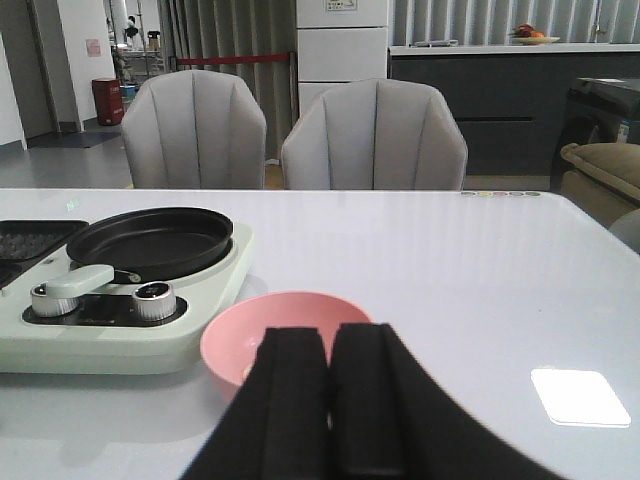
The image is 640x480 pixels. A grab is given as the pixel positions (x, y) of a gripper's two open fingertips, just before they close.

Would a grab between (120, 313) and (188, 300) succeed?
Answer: Yes

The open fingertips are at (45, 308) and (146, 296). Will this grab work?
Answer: No

